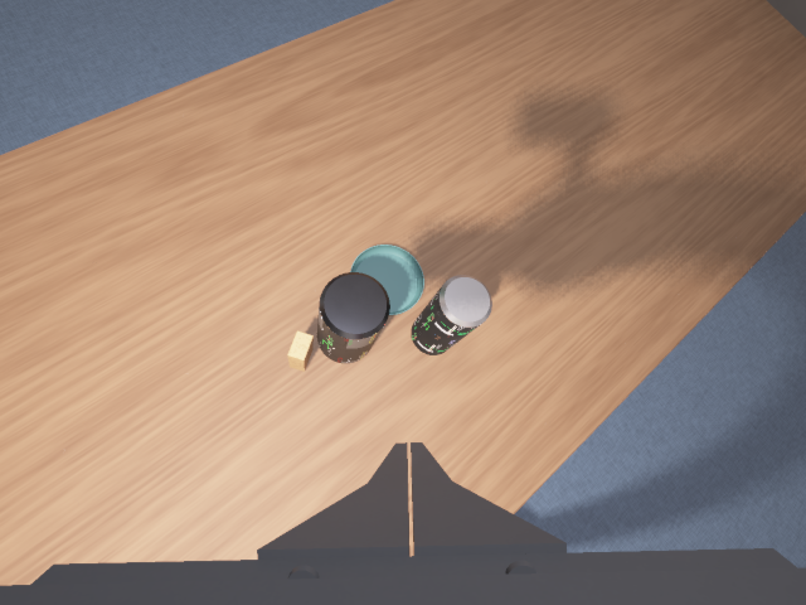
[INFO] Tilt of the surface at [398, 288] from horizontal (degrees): 0
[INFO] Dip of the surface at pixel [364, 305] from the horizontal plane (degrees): 0
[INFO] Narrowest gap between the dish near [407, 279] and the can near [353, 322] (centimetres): 0.6
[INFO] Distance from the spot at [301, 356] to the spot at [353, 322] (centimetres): 7.6
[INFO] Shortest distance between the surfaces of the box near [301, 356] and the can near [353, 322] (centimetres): 0.8
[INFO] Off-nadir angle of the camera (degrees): 22
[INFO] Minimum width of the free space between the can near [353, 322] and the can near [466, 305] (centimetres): 4.5
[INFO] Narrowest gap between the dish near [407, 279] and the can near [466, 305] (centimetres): 1.3
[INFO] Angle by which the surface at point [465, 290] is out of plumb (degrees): 90
